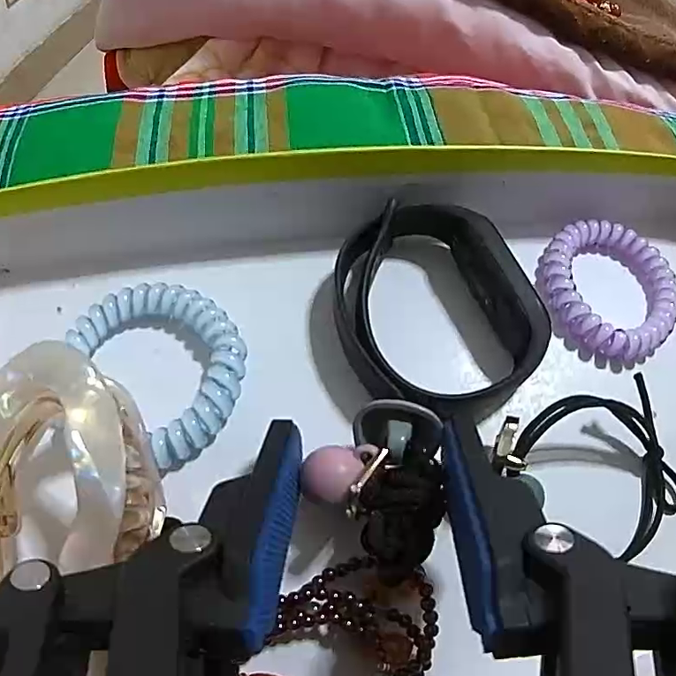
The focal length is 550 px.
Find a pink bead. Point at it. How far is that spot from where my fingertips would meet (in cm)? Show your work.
Where the fingertips would meet: pixel (366, 436), depth: about 13.1 cm
Pink bead: pixel (330, 470), depth: about 11.7 cm
Ahead = object depth - fingertip depth = 11.7 - 13.1 = -1.4 cm
Right of the fingertips: about -0.8 cm
Down from the fingertips: about 0.4 cm
Total distance = sqrt(ahead^2 + right^2 + down^2) = sqrt((-1.4)^2 + (-0.8)^2 + 0.4^2) = 1.7 cm
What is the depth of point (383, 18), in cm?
31.1
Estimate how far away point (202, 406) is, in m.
0.129
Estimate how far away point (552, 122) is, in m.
0.213
